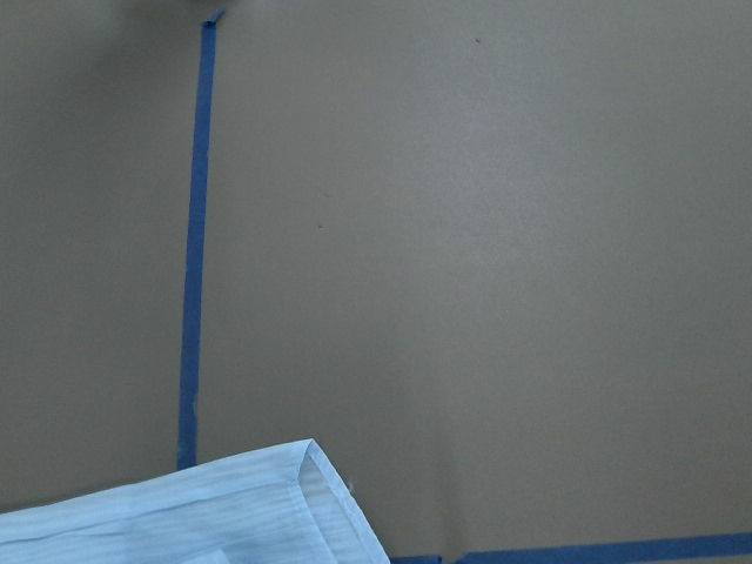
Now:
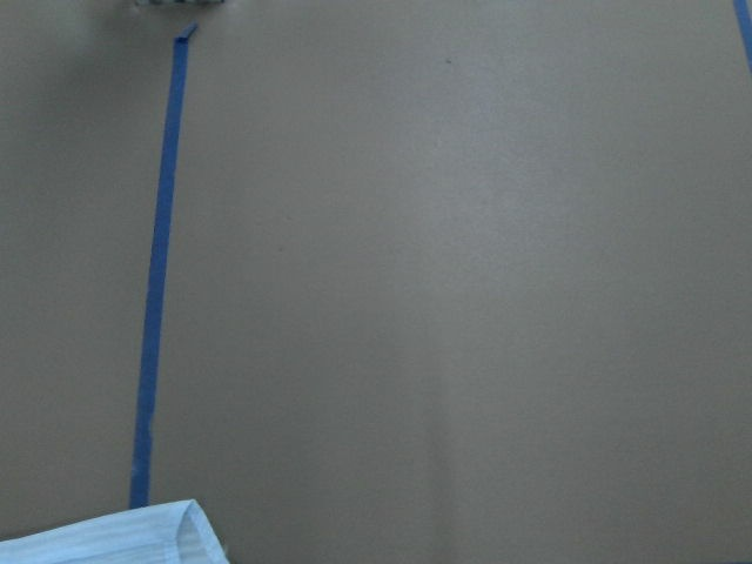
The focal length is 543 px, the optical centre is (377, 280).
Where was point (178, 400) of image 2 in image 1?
[222, 379]
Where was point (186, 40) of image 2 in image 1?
[214, 24]
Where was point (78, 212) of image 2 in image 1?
[111, 194]
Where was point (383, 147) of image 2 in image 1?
[417, 124]
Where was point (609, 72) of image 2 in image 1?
[635, 48]
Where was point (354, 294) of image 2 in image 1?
[396, 268]
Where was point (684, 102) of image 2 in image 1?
[711, 76]
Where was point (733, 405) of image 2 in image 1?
out of view
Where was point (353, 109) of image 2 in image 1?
[384, 88]
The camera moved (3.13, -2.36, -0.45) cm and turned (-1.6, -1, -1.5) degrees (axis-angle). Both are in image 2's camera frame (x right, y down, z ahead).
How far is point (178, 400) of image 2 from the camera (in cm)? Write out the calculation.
Same point in image 1: (222, 379)
Lens distortion: small
With the camera's turn undone = (222, 379) rotated by (1.6, 1, 1.5) degrees = (231, 359)
Shift in x = 231 - 178 = 53 px
Pixels from centre = 231 - 377 = -146 px
Depth = (focal length * move right - pixels from centre * move ahead) / shift = (543 * 3.13 - (-146) * (-0.45)) / 53 = (1699.59 - 65.7) / 53 = 1633.89 / 53 = 30.8 cm
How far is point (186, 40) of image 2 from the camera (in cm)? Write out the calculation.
Same point in image 1: (214, 24)
Lens distortion: small
With the camera's turn undone = (214, 24) rotated by (1.6, 1, 1.5) degrees = (229, 2)
Shift in x = 229 - 186 = 43 px
Pixels from centre = 229 - 377 = -148 px
Depth = (focal length * move right - pixels from centre * move ahead) / shift = (543 * 3.13 - (-148) * (-0.45)) / 43 = (1699.59 - 66.6) / 43 = 1632.99 / 43 = 38.0 cm
